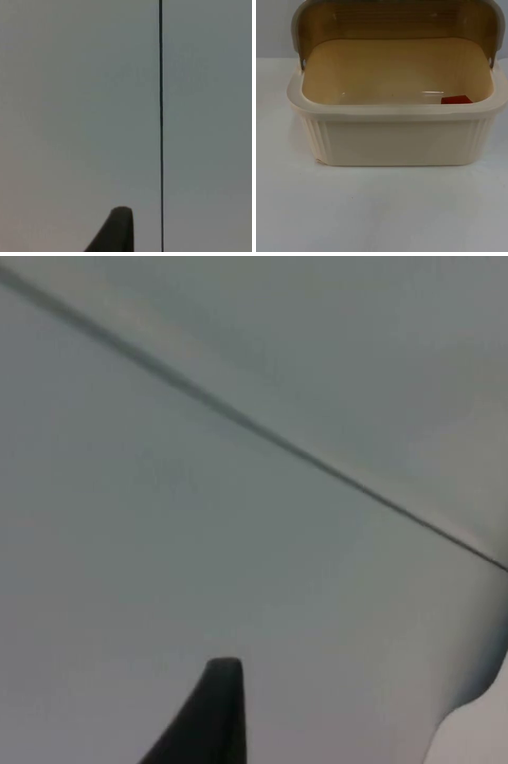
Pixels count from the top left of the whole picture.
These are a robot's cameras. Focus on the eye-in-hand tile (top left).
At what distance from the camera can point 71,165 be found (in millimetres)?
498

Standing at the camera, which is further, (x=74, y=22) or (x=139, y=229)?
(x=139, y=229)

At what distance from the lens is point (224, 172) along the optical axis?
511 mm

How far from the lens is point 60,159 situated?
1.621ft

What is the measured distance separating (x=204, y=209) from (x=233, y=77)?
0.204 meters

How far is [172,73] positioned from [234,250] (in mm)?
314

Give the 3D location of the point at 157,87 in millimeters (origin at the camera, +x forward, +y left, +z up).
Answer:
(450, -38, 47)

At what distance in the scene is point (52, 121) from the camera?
0.470 meters

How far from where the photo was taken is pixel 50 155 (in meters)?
0.491

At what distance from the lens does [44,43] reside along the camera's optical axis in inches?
16.85

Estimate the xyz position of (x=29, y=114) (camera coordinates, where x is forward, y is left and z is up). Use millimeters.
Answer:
(466, 117, 14)

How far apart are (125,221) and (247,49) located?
0.376 metres

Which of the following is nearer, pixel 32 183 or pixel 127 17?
pixel 127 17

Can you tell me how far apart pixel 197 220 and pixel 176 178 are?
0.083m

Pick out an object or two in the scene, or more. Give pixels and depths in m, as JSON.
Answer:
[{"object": "grey partition wall", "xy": [248, 97], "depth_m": 0.458}]

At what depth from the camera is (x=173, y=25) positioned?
0.418 m

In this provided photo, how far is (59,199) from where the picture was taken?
52.3 centimetres
